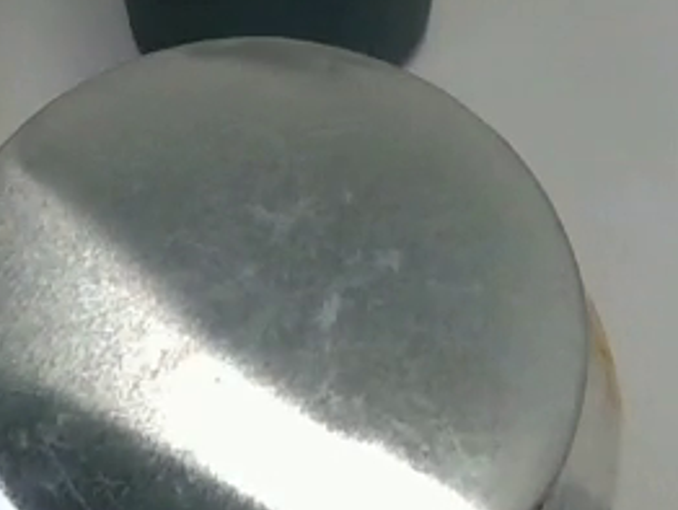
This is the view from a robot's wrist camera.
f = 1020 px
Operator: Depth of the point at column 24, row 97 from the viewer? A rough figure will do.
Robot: It's roughly 51 centimetres from the lens.
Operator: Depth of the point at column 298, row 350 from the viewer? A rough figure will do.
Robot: It's roughly 8 centimetres from the lens.
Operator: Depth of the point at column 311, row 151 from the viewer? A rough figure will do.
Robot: It's roughly 8 centimetres from the lens.
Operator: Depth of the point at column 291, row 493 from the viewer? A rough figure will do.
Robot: It's roughly 7 centimetres from the lens.
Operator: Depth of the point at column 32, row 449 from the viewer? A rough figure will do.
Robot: It's roughly 7 centimetres from the lens.
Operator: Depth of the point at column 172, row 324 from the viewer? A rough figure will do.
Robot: It's roughly 8 centimetres from the lens.
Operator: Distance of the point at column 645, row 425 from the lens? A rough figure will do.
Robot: 40 centimetres from the camera.
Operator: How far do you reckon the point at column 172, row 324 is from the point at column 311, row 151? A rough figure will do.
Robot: Just about 2 centimetres.
